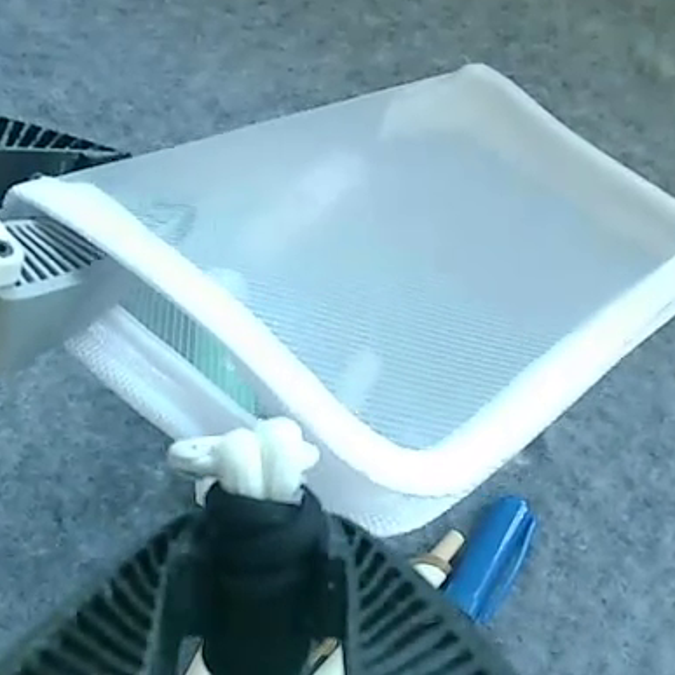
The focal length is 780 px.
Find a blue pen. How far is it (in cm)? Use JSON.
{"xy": [487, 552], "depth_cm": 23.8}
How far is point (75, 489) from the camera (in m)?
0.258
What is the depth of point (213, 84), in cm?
35.3
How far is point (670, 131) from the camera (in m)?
0.336
